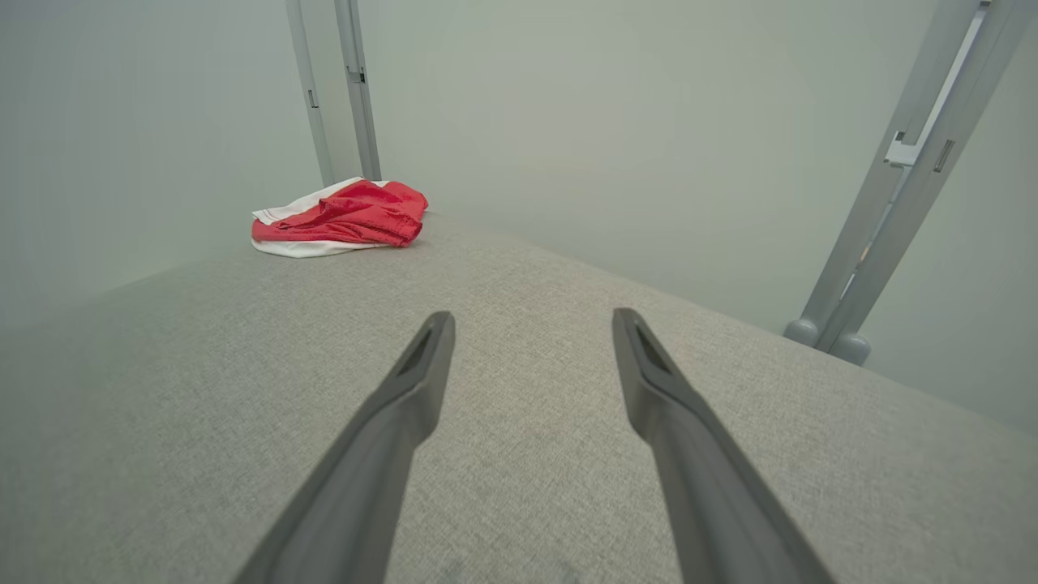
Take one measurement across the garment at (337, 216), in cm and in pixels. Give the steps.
Actual span: about 20.4 cm
Edge pixels: (253, 225), (425, 207)
Span in the image = sqrt((425 - 253)^2 + (225 - 207)^2) = 173 px
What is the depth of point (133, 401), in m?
0.246
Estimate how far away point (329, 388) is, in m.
0.251
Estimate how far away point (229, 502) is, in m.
0.192
